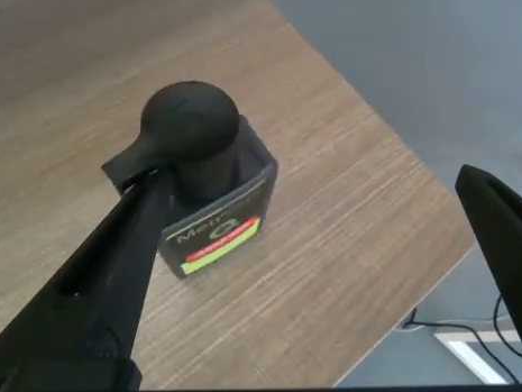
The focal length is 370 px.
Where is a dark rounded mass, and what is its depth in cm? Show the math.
Pixel: (190, 114)
Edge pixels: (140, 121), (238, 121)
Apparent size = 238 − 140 = 98 px
True size ≈ 3.0 cm
Distance = focal length × true size / apparent size = 370 × 3.0 / 98 = 11.3 cm
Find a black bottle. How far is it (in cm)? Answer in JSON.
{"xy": [198, 144], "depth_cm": 11.4}
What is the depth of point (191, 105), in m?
0.117
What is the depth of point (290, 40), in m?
0.316
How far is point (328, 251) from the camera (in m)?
0.254
